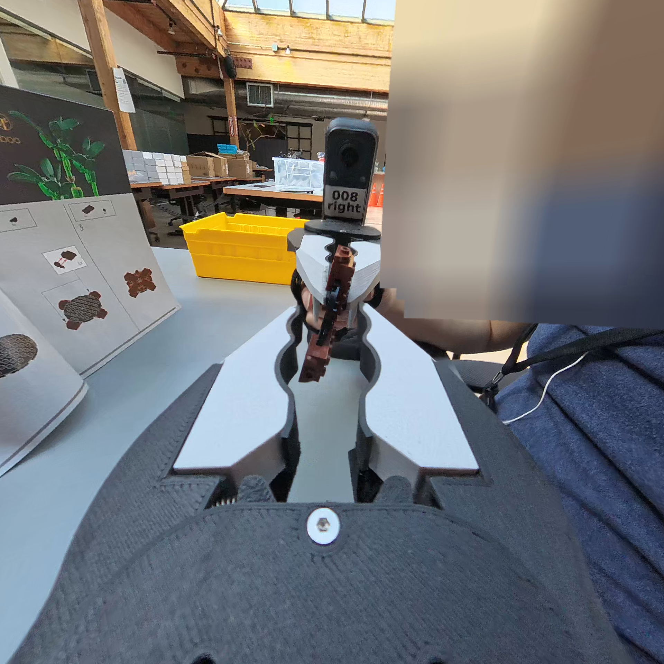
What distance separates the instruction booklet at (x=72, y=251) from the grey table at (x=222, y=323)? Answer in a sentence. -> distance from the instruction booklet at (x=72, y=251) to the grey table at (x=222, y=323) is roughly 18.8 centimeters
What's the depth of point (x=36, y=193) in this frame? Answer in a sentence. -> Point (x=36, y=193) lies at roughly 28.5 centimeters from the camera.
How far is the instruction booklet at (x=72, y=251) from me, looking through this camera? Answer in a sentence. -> The distance from the camera to the instruction booklet at (x=72, y=251) is 31.5 centimeters.
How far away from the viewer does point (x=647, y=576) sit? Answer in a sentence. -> Along the camera's viewing axis, point (x=647, y=576) is 16.3 centimeters out.
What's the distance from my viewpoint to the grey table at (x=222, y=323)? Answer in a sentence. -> The grey table at (x=222, y=323) appears at a camera distance of 43.4 centimeters.
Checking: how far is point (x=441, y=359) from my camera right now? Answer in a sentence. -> Looking through the camera, point (x=441, y=359) is about 39.3 centimeters away.
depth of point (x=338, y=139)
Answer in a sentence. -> The camera depth at point (x=338, y=139) is 22.9 centimeters.
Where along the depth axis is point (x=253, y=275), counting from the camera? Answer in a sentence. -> Point (x=253, y=275) is at a depth of 58.1 centimeters.
